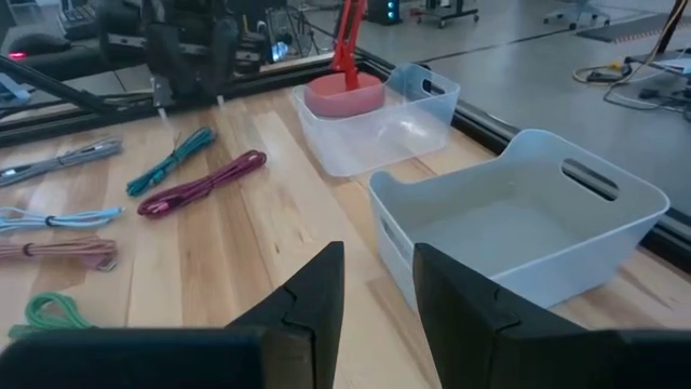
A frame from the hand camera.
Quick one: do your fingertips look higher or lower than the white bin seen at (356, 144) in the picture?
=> lower
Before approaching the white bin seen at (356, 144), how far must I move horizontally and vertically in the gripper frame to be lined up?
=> right by 0.2 centimeters, down by 3.5 centimeters
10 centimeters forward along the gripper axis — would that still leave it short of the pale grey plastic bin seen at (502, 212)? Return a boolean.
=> true
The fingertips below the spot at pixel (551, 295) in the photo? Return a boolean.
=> false
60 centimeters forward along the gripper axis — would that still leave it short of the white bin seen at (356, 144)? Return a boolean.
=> false
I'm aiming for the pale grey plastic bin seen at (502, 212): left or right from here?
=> right
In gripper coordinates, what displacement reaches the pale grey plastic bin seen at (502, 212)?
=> right by 15.5 centimeters, down by 9.1 centimeters, forward by 24.5 centimeters
